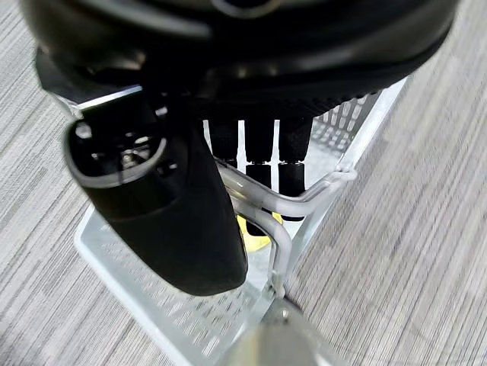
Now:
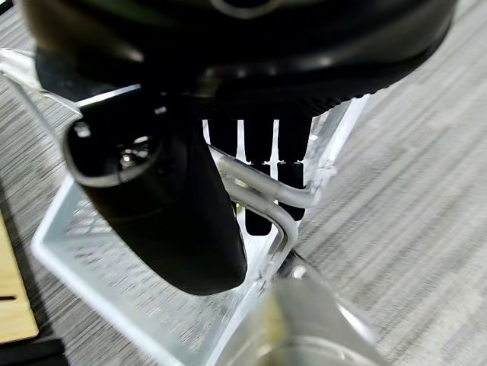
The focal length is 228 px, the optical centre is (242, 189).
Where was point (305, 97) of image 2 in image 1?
on the gripper
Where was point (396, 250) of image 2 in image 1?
hidden
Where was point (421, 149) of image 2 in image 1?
hidden
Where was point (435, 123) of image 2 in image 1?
hidden
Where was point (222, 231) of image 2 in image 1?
on the gripper
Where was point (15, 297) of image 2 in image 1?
out of view
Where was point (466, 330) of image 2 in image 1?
[314, 257]
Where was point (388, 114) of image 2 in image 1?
hidden
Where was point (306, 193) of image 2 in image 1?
moved
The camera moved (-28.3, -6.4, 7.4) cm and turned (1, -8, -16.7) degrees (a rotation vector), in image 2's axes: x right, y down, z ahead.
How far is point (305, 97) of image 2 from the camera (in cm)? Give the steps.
Match in image 1: it moves with the camera, so can't triangulate
Estimated depth ≈ 6.2 cm
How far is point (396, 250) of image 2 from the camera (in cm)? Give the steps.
Match in image 1: hidden, so can't triangulate
Estimated depth ≈ 56.6 cm
